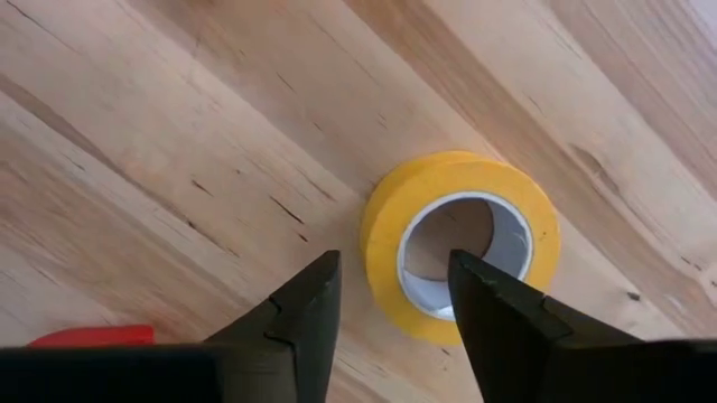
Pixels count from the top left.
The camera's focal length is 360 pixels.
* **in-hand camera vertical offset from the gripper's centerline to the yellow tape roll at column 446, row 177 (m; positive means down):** -0.023
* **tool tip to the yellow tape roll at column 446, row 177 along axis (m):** 0.013
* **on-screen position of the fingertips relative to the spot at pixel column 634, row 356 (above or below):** above
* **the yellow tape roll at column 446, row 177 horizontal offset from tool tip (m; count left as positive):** -0.015
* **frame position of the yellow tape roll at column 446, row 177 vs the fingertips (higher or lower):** higher
